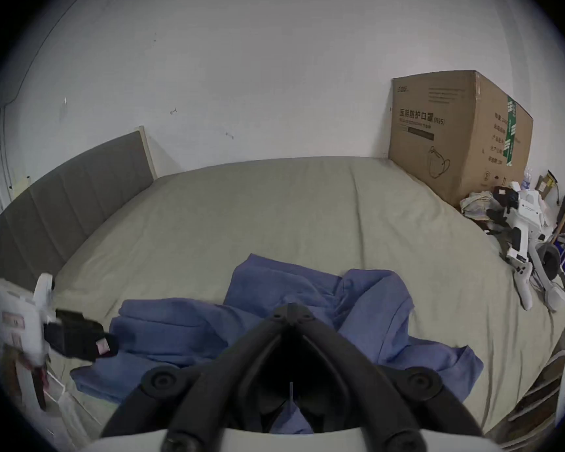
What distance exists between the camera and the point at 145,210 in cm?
62.3

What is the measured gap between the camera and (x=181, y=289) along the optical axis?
302 millimetres

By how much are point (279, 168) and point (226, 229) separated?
1.567 ft

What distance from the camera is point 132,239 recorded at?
459 mm

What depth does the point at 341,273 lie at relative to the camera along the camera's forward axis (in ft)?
1.01

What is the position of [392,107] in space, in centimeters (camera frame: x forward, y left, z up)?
(78.0, -60.8, 67.0)

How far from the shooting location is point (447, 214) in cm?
42.4

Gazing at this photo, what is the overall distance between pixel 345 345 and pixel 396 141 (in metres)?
1.10

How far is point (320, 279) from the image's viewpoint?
0.978 ft

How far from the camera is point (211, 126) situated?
90.7 centimetres

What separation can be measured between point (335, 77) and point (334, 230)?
2.817 feet

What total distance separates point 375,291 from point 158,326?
0.33m

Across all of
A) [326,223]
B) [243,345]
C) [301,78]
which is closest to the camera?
[243,345]

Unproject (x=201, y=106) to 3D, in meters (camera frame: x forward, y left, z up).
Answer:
(0.837, 0.457, 0.662)

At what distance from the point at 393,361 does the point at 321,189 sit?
0.53 metres

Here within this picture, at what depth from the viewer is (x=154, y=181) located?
3.302ft

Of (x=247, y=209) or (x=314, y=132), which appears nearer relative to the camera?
(x=247, y=209)

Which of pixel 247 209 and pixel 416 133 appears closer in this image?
pixel 247 209

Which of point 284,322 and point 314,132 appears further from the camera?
point 314,132

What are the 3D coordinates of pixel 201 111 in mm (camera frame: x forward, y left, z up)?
(853, 461, 637)

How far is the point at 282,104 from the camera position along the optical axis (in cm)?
83.7

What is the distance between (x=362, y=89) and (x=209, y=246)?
1036 millimetres

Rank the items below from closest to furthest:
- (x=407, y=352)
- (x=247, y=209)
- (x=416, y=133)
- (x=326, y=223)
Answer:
(x=407, y=352)
(x=326, y=223)
(x=247, y=209)
(x=416, y=133)
